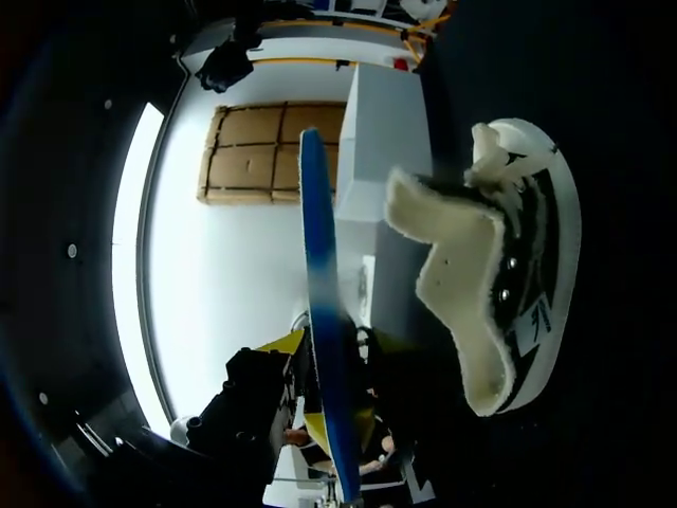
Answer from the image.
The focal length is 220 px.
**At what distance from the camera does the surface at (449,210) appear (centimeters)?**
Its depth is about 15.1 cm.

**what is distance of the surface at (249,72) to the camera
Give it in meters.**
Roughly 0.941 m.

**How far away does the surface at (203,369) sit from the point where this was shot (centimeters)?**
Looks like 143.0 cm.

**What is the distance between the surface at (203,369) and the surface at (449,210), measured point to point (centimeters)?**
The distance is about 205.1 cm.

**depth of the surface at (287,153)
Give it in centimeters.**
Somewhere near 138.3 cm.

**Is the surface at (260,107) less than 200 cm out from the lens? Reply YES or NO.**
YES

